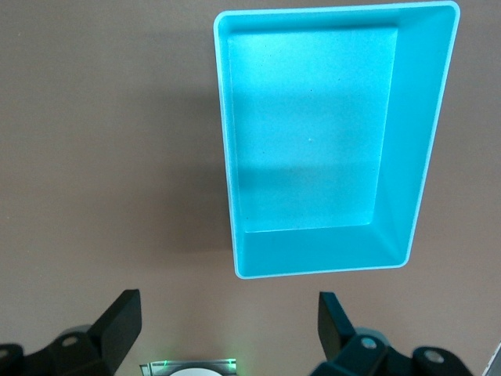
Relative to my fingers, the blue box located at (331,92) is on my right.
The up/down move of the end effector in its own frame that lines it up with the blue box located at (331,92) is 0.16 metres up.
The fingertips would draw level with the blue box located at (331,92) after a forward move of 0.27 metres.
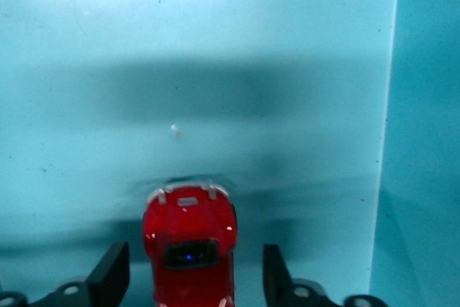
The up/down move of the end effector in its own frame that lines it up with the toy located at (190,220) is 0.03 metres up.
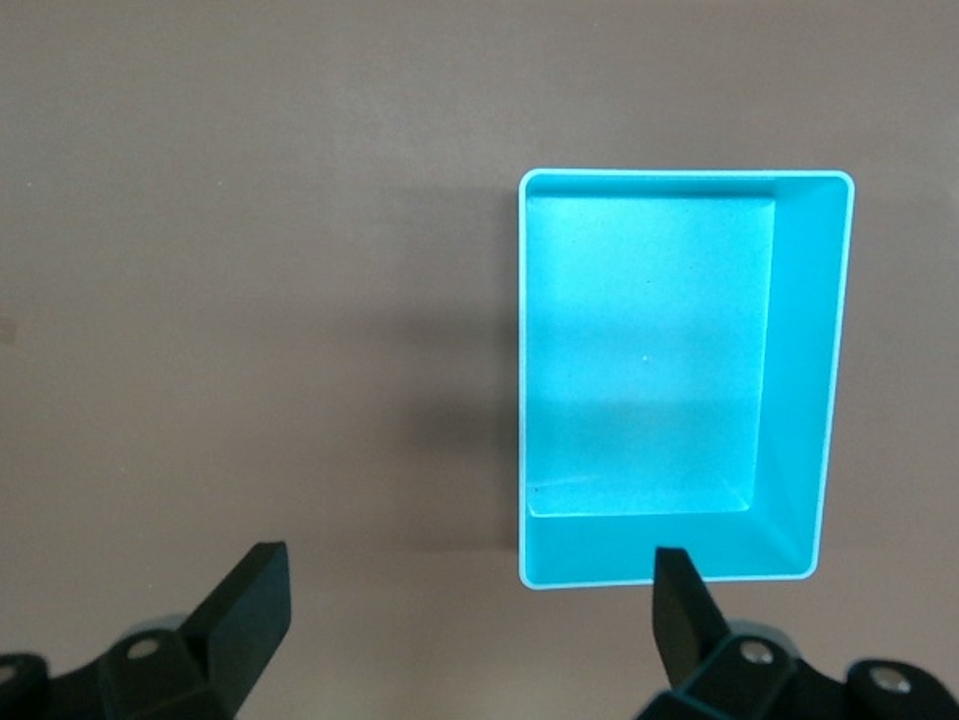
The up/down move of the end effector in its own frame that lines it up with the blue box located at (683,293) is 0.05 metres up.
